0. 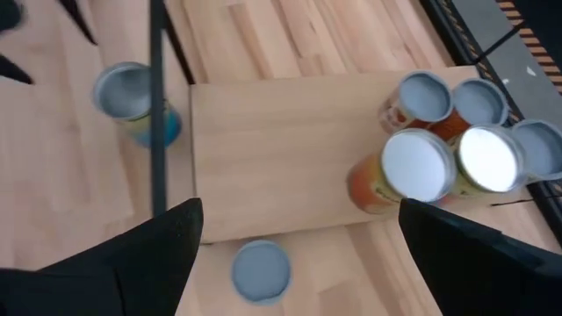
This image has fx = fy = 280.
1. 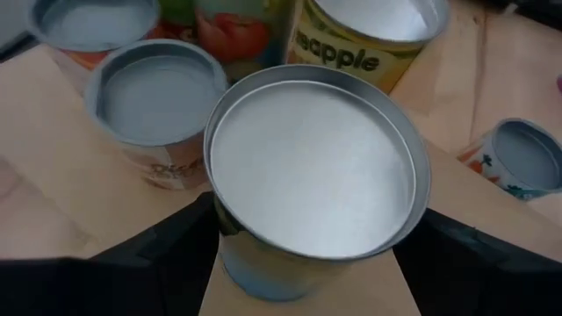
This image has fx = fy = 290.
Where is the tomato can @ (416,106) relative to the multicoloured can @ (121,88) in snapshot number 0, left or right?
right
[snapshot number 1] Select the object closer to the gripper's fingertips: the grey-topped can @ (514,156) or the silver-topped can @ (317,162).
silver-topped can
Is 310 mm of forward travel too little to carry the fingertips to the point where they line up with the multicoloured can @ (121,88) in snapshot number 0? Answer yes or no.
no
